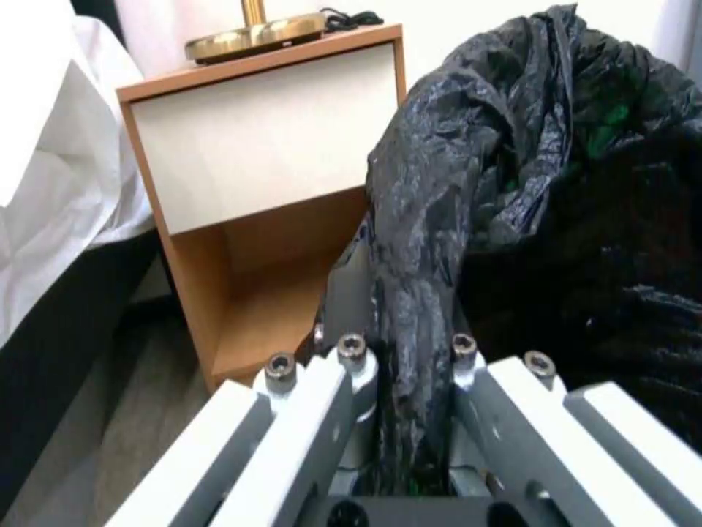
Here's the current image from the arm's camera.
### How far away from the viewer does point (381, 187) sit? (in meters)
0.126

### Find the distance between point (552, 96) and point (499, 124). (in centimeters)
3.4

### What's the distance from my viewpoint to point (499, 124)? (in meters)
0.143

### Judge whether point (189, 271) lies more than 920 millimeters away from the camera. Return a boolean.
False

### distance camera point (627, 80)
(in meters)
0.162

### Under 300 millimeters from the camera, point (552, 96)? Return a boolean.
True

